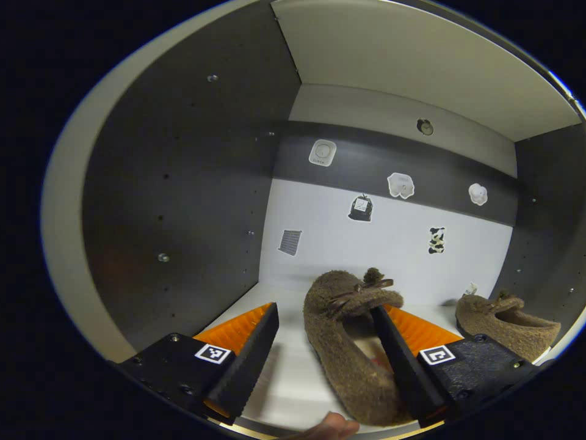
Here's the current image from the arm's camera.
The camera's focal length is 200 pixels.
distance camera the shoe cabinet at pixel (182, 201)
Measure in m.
It's roughly 0.131 m from the lens.
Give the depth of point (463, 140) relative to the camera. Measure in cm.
It's roughly 21.1 cm from the lens.
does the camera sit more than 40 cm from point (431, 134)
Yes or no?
no
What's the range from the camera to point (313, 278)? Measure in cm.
Around 30.1 cm.
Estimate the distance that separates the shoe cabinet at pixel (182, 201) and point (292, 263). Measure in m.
Around 0.216 m, point to point.
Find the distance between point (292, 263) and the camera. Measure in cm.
I'd estimate 30.7 cm.
